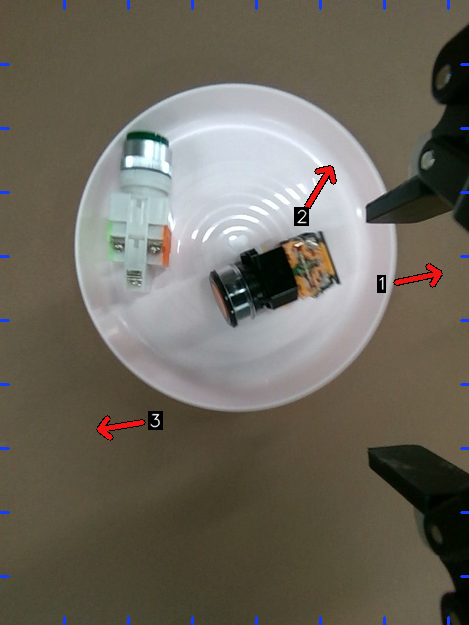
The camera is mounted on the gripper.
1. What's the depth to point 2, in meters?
approx. 0.227 m
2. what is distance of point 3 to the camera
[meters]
approx. 0.228 m
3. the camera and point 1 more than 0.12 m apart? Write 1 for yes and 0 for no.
1
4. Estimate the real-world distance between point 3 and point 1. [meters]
approx. 0.239 m
